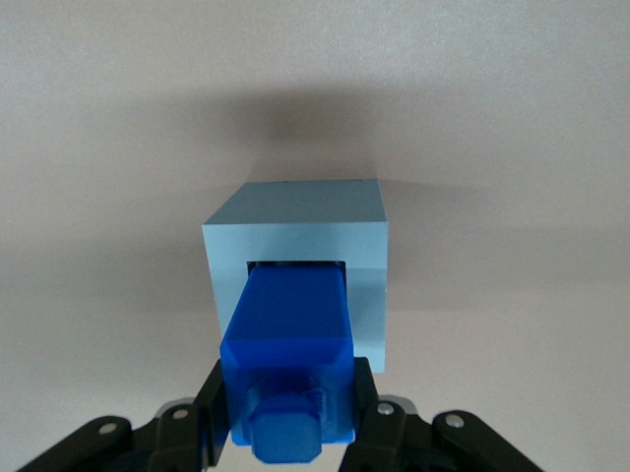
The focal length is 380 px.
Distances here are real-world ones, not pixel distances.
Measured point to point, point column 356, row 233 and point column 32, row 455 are 43.9 cm apart.
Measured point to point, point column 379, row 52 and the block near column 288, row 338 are 17.1 cm apart.
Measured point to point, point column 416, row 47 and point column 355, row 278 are 13.7 cm apart.
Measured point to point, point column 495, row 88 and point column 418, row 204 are 8.1 cm apart.
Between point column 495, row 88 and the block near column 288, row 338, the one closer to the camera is the block near column 288, row 338.
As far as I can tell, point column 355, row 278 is 18.5 cm from the camera.
